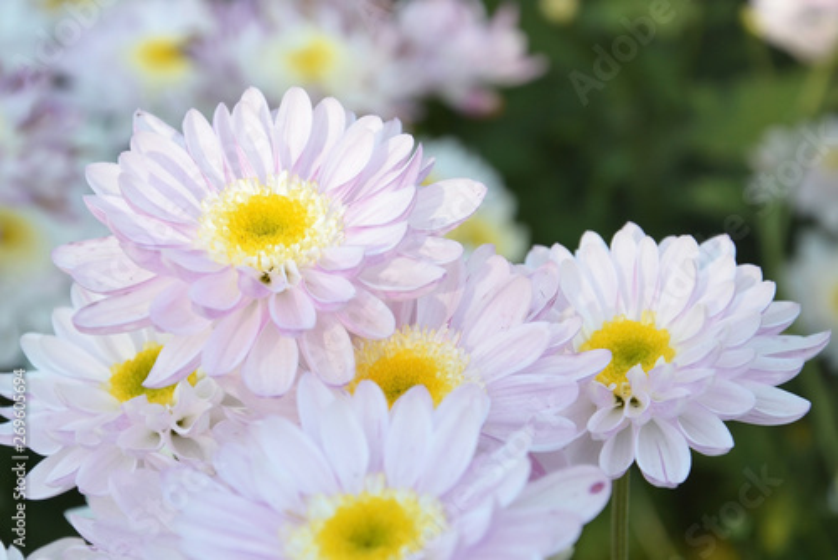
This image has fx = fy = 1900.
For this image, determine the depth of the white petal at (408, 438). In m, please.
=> roughly 0.256 metres
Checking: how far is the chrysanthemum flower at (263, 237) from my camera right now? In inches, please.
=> roughly 11.5 inches
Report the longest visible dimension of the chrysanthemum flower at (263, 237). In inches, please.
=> roughly 2.5 inches
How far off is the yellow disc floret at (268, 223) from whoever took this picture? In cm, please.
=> roughly 29.2 centimetres
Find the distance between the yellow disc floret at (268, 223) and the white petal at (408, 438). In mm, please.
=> roughly 51 millimetres
